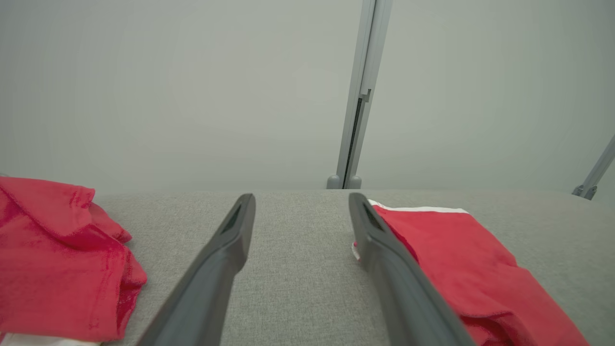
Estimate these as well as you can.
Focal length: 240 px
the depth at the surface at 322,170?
around 749 millimetres

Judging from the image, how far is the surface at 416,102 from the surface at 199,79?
around 593 millimetres

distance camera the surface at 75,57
around 516 millimetres

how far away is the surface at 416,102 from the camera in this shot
around 680 millimetres

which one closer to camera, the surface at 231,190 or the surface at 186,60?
the surface at 186,60

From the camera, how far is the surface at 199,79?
around 580 millimetres

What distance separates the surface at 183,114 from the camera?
around 612 millimetres

